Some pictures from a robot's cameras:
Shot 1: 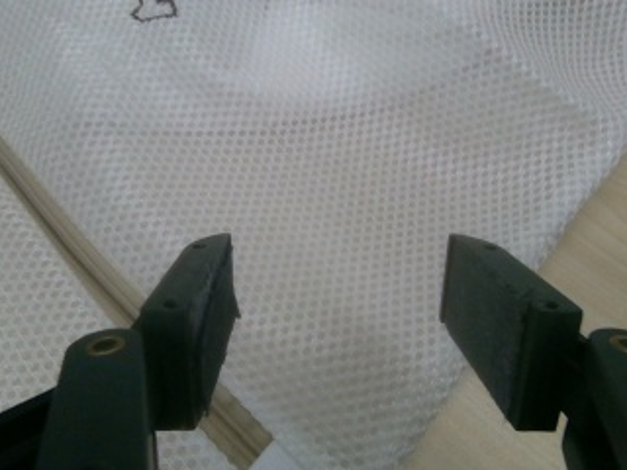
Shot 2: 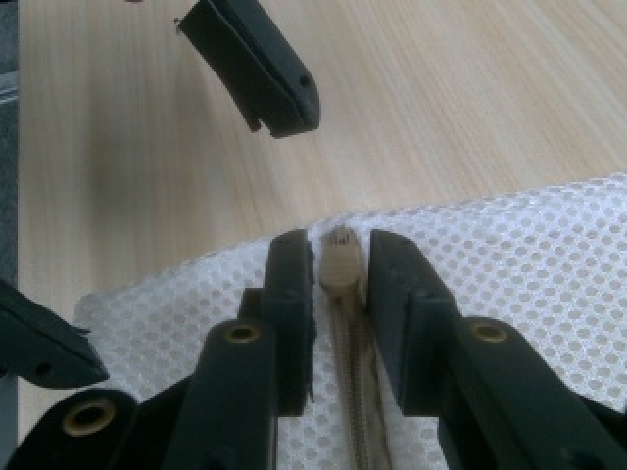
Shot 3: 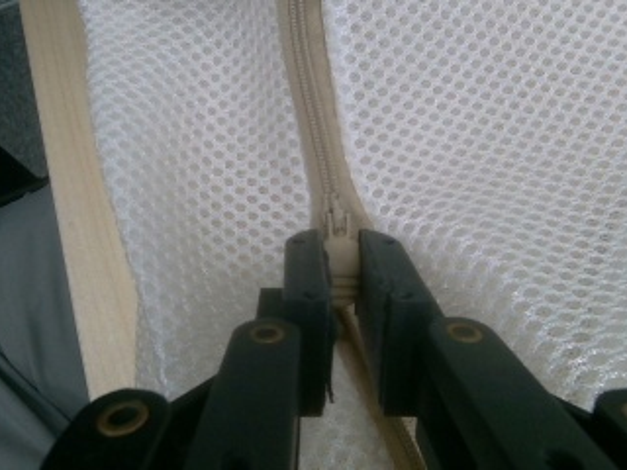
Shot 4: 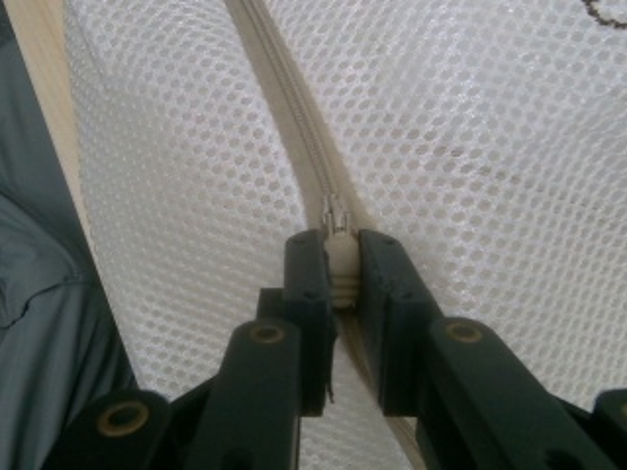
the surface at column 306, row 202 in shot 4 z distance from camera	106 millimetres
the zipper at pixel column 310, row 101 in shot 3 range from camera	111 millimetres
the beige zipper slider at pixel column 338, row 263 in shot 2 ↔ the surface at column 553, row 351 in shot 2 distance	62 millimetres
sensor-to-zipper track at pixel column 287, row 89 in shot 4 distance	115 millimetres
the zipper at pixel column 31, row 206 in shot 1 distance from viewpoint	177 millimetres
